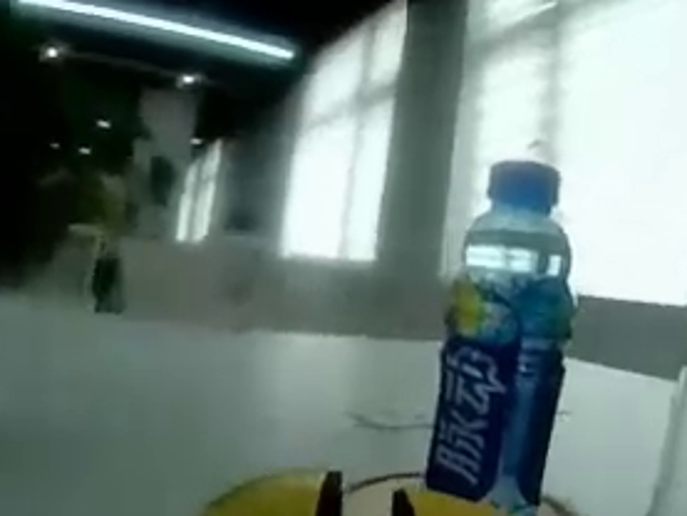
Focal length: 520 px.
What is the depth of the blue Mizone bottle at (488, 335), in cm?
27.7
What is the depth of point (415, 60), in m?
3.164
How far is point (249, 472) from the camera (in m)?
0.350
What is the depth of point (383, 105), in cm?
343.4
